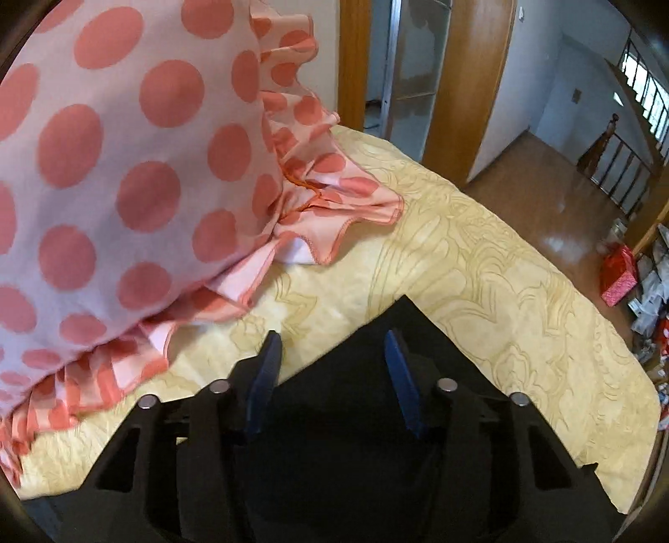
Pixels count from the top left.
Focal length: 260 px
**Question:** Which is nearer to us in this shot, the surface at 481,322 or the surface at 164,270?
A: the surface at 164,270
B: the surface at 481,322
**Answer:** A

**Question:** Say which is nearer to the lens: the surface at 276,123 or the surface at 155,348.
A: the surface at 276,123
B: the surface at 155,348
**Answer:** B

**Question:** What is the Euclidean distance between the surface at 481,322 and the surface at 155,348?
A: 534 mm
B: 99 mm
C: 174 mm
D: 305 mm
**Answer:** C

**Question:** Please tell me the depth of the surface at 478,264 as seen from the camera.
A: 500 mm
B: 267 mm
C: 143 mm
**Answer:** C

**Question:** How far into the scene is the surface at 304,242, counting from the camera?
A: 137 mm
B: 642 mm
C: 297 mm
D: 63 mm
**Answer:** A

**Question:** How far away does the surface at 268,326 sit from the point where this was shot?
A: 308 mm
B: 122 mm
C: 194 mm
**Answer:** B

